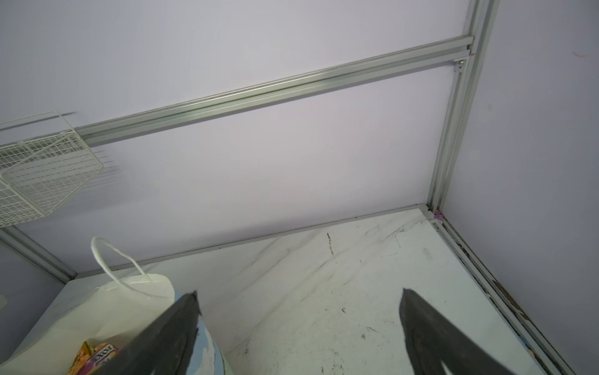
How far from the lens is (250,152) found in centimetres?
50.8

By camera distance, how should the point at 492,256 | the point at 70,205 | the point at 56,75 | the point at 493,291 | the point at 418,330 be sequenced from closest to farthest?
the point at 418,330 < the point at 56,75 < the point at 493,291 < the point at 492,256 < the point at 70,205

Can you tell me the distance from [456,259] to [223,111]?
0.597 metres

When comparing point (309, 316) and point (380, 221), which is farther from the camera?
point (380, 221)

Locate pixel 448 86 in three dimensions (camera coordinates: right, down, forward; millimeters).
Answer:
(333, -193, 459)

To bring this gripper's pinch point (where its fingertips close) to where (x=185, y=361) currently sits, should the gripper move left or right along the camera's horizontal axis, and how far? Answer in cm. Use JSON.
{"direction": "left", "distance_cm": 4.3}

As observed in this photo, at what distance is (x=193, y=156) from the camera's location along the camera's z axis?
1.649ft

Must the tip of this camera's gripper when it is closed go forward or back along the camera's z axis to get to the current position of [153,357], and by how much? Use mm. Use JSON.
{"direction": "back", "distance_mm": 27}

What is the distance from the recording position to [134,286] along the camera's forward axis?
28.1 centimetres

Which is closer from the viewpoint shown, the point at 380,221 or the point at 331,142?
the point at 331,142

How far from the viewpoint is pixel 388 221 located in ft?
1.963

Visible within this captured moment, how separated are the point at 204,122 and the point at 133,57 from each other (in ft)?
0.503

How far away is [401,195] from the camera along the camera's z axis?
0.623 metres

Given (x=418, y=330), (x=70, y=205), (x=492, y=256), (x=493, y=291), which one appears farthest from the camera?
(x=70, y=205)

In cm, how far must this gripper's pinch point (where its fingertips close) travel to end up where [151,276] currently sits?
27.3

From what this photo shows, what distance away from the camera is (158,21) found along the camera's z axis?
356mm

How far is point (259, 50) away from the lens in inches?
15.40

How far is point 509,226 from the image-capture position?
41.9cm

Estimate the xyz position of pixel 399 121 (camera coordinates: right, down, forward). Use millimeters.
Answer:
(243, -130, 496)

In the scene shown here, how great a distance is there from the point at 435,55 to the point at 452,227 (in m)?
0.431

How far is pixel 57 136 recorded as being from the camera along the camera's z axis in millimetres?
424

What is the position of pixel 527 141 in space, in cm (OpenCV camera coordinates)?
(39.3, -6.2, 35.5)

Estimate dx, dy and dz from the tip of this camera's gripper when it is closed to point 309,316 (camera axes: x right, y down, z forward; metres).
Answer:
(0.030, 0.224, 0.360)

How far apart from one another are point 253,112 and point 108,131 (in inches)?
11.77

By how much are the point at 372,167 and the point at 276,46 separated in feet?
1.163

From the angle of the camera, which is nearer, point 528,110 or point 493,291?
point 528,110

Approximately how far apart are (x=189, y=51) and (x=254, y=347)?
55.4 cm
